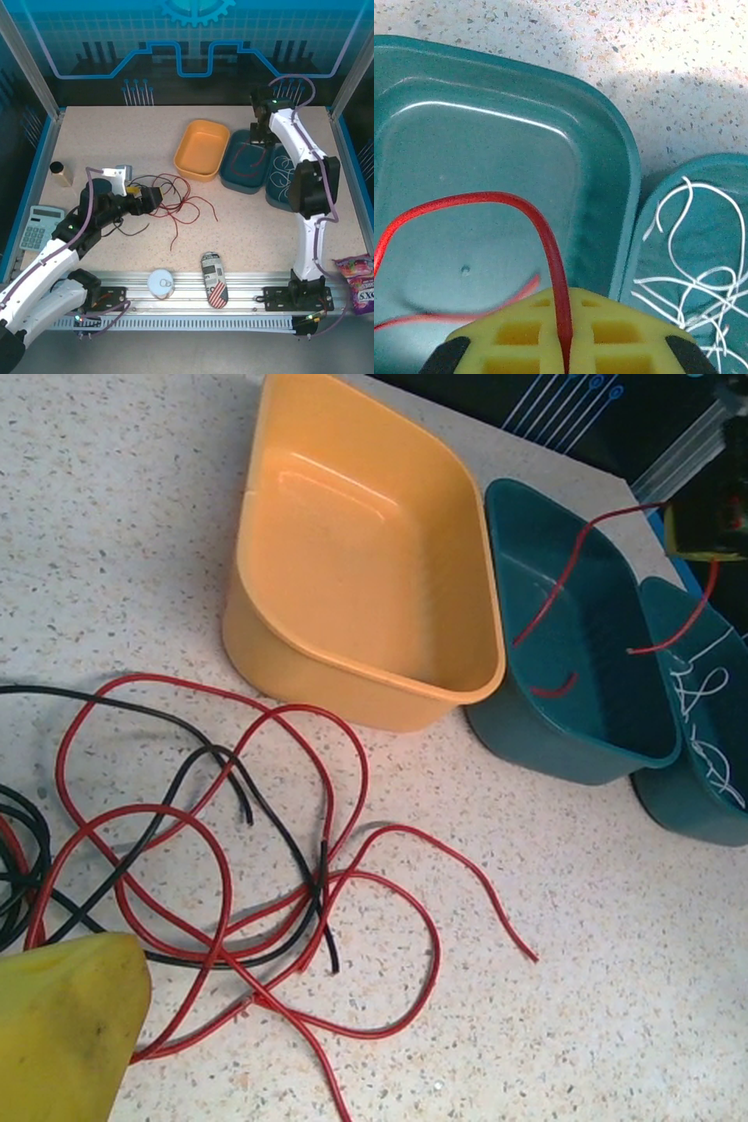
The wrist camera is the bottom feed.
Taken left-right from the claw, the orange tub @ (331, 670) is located 2 inches left.
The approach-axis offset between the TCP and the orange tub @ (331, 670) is 8 inches.
